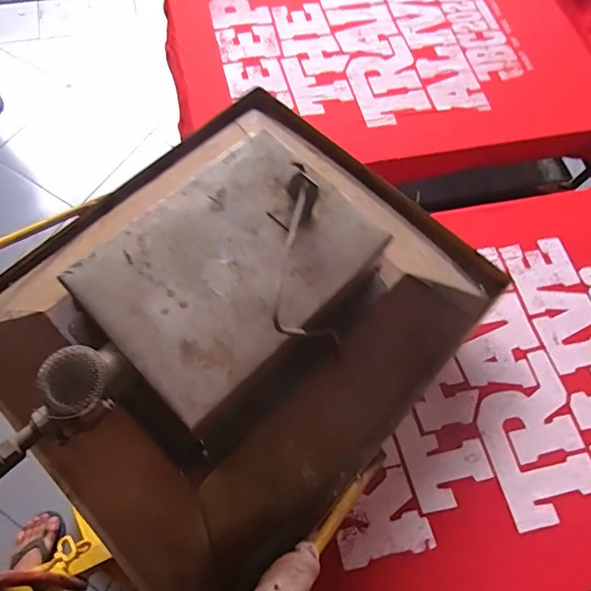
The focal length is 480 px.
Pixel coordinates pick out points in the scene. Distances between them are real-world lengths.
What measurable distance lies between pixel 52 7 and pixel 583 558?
7.246ft

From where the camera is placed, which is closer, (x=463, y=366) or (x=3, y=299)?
(x=3, y=299)

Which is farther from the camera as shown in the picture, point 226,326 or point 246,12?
point 246,12

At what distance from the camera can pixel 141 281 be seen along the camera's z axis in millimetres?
337

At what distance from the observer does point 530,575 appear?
0.461 metres

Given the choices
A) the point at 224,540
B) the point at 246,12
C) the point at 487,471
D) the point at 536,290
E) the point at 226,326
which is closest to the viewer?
the point at 226,326

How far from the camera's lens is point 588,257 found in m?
0.591

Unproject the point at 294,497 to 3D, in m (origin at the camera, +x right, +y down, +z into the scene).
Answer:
(-0.002, 0.166, 0.404)

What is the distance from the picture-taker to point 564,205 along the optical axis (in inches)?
23.99

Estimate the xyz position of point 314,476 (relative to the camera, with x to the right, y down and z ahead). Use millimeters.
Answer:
(15, 152, 414)

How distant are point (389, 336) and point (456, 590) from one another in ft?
0.769

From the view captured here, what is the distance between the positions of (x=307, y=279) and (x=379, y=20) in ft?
1.747

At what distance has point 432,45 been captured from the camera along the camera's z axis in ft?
2.255

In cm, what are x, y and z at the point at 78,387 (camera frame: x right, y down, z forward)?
(-15.2, 6.4, 32.8)

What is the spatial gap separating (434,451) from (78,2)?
2065 millimetres

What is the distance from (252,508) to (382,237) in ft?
0.776

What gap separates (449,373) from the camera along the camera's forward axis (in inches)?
20.56

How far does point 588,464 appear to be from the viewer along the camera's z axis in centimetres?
50.1

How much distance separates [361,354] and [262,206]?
0.507 feet

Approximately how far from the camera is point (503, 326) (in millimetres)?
547

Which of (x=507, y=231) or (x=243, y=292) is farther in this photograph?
(x=507, y=231)

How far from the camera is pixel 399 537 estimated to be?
463 millimetres

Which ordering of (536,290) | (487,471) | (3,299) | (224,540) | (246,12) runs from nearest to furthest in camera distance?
(224,540) → (3,299) → (487,471) → (536,290) → (246,12)
